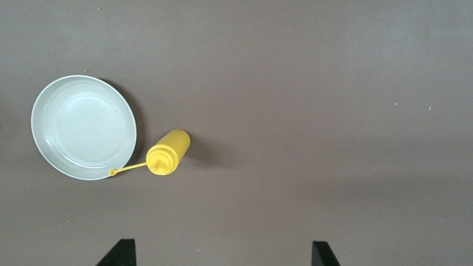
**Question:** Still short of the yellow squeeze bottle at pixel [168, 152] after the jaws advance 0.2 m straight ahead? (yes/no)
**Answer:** yes

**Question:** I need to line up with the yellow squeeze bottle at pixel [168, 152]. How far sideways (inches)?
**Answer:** left by 3.9

